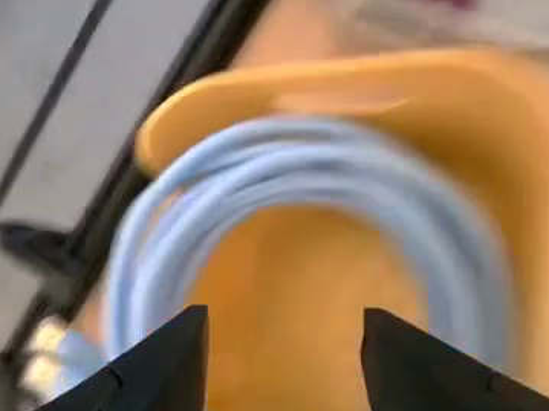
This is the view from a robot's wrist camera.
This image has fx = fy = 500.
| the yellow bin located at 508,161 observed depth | 16.3 centimetres |
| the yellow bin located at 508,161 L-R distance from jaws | right by 8.0 centimetres |
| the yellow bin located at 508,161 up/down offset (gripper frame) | up by 2.5 centimetres |
